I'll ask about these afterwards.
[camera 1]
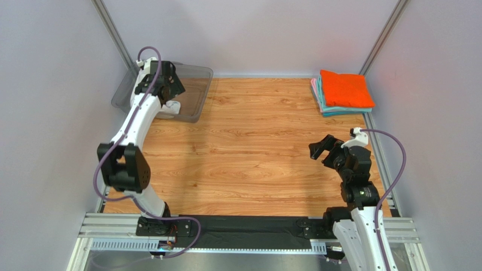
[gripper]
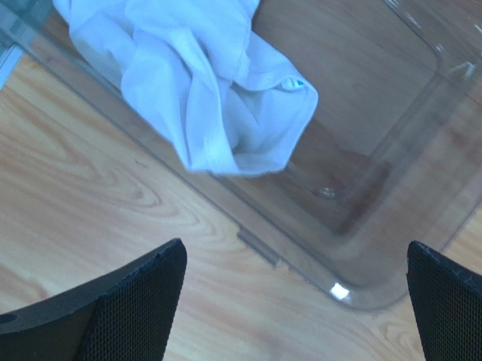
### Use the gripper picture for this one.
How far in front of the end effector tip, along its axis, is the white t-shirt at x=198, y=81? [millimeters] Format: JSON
{"value_mm": 161}

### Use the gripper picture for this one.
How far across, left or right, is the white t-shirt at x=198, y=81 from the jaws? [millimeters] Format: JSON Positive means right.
{"right_mm": -73}

